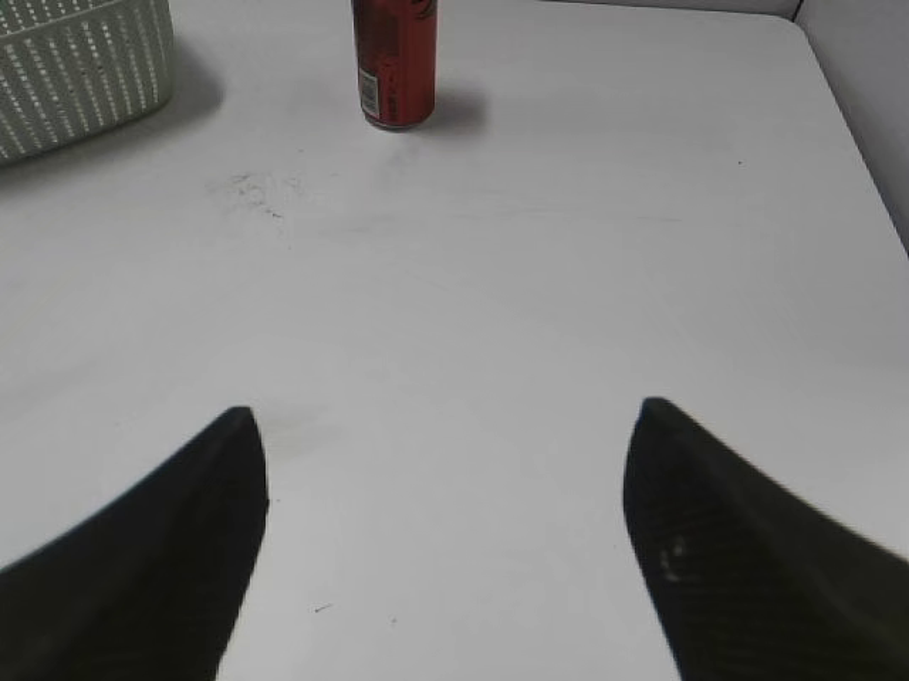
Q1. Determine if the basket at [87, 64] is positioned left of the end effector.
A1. Yep

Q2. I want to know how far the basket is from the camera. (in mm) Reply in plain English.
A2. Along the camera's viewing axis, the basket is 444mm out.

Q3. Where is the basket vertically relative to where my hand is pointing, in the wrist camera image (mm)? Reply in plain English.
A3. Looking through the wrist camera, the vertical separation between the gripper's forward line and the basket is 34mm up.

